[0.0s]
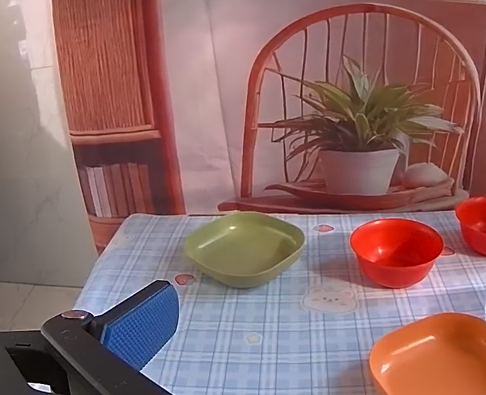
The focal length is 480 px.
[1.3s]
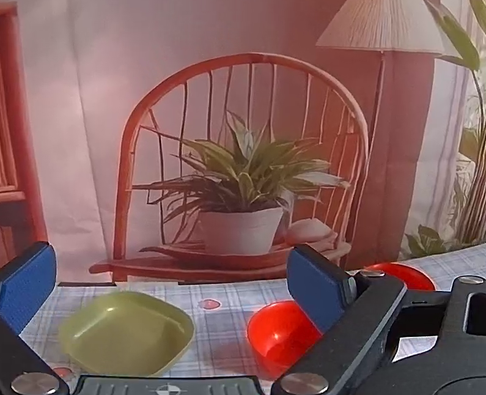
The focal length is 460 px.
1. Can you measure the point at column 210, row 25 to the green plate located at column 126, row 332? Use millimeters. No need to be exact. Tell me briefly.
Approximately 429 millimeters.
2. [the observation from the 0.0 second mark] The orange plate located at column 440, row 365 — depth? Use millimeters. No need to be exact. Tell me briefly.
Close to 445 millimeters.
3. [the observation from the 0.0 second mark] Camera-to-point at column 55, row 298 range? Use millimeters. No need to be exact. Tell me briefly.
1435 millimeters or so.
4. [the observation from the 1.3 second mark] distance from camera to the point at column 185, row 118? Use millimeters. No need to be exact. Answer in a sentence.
It's about 659 millimeters away.
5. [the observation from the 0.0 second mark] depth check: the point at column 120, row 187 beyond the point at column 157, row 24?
yes
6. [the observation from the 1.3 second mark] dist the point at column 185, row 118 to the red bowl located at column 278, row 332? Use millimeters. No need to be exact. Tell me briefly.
roughly 329 millimeters
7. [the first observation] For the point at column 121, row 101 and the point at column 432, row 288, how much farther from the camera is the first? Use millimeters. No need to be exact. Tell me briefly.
252 millimeters, approximately.
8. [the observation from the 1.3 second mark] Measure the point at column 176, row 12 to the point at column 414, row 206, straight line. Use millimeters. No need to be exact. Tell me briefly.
Best guess: 564 millimeters.
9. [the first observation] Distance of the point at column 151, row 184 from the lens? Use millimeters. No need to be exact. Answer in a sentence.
I'd say 880 millimeters.
